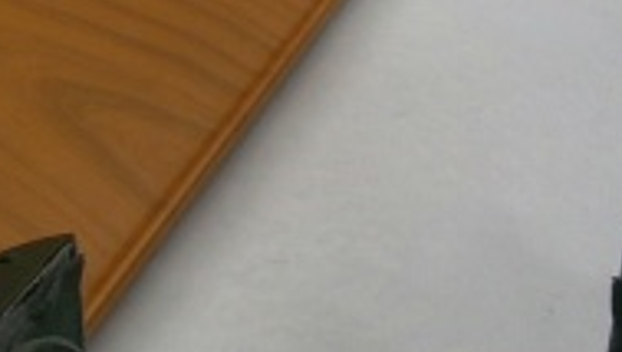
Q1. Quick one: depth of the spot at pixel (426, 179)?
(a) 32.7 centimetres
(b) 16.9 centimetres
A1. b

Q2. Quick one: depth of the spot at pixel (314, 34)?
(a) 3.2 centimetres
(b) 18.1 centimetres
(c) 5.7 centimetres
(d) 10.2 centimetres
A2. b

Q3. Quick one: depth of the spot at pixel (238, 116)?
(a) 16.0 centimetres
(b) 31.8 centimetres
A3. a

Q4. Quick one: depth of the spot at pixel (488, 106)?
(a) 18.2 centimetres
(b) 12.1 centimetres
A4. a

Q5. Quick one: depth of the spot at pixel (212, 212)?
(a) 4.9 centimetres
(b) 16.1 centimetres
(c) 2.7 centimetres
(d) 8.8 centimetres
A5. b

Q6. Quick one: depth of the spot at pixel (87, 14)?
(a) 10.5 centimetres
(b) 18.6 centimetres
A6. b

